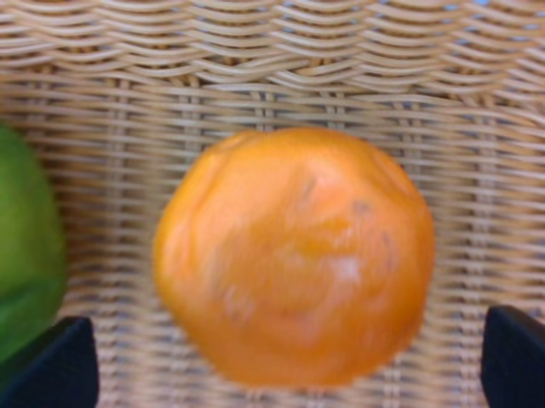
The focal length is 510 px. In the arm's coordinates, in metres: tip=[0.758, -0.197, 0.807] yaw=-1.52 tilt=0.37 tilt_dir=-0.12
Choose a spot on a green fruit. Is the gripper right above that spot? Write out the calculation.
Green fruit: at (32, 259)
Going straight down, the gripper lands at: (291, 339)
Error right in the image ≈ -0.064 m
Error up in the image ≈ 0.017 m
Image right, in the arm's axes = (cos(yaw), sin(yaw)) = (cos(-1.52), sin(-1.52)) = (0.051, -0.999)
Image up, in the arm's axes = (-sin(yaw), cos(yaw)) = (0.999, 0.051)
Move = error right × image right + error up × image up = -0.064 × (0.051, -0.999) + 0.017 × (0.999, 0.051) = (0.014, 0.065) m
Target = tip + move = (0.758, -0.197) + (0.014, 0.065) = (0.772, -0.132) m
Length of the move = √(0.014² + 0.065²) = 0.066 m
Lined up (within 0.02 m)? 0.066 ≥ 0.02, so no
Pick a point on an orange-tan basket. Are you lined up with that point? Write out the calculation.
Orange-tan basket: at (117, 88)
Going straight down, the gripper lands at: (291, 339)
Error right in the image ≈ -0.052 m
Error up in the image ≈ 0.069 m
Image right, in the arm's axes = (cos(yaw), sin(yaw)) = (cos(-1.52), sin(-1.52)) = (0.051, -0.999)
Image up, in the arm's axes = (-sin(yaw), cos(yaw)) = (0.999, 0.051)
Move = error right × image right + error up × image up = -0.052 × (0.051, -0.999) + 0.069 × (0.999, 0.051) = (0.066, 0.055) m
Target = tip + move = (0.758, -0.197) + (0.066, 0.055) = (0.824, -0.142) m
Length of the move = √(0.066² + 0.055²) = 0.086 m
Lined up (within 0.02 m)? 0.086 ≥ 0.02, so no
